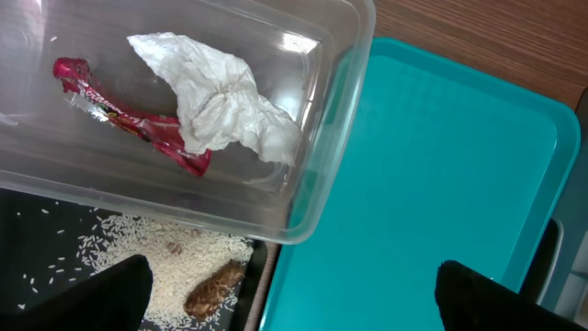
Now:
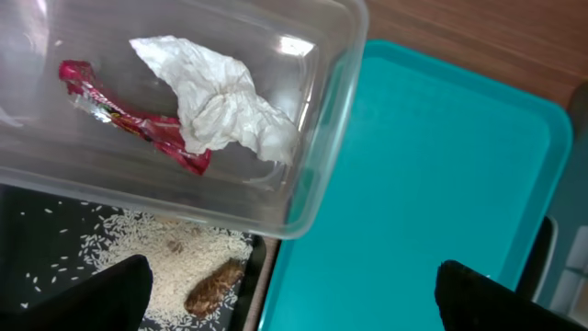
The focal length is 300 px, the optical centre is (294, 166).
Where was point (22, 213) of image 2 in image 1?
[18, 214]
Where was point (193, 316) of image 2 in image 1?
[193, 318]
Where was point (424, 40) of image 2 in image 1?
[430, 38]
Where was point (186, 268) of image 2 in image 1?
[185, 270]
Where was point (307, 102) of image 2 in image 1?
[310, 101]
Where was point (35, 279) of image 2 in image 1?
[32, 281]
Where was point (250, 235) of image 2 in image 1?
[251, 238]
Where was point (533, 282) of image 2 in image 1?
[537, 286]
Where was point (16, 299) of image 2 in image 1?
[14, 300]
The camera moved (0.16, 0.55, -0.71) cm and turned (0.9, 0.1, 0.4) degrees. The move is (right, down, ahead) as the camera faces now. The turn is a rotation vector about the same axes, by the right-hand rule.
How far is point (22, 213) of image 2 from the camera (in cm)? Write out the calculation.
Match in image 1: (18, 214)
Lens distortion: small
Corrected for the turn = (18, 214) rotated by (-0.9, -0.1, -0.4) degrees = (17, 221)
Parallax in y = 221 - 213 = 8 px, too small to triangulate
Depth by eye ≈ 28.8 cm
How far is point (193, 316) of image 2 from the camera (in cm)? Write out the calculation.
Match in image 1: (193, 318)
Lens distortion: small
Corrected for the turn = (193, 318) rotated by (-0.9, -0.1, -0.4) degrees = (193, 325)
Parallax in y = 325 - 316 = 9 px, too small to triangulate
Depth by eye ≈ 32.9 cm
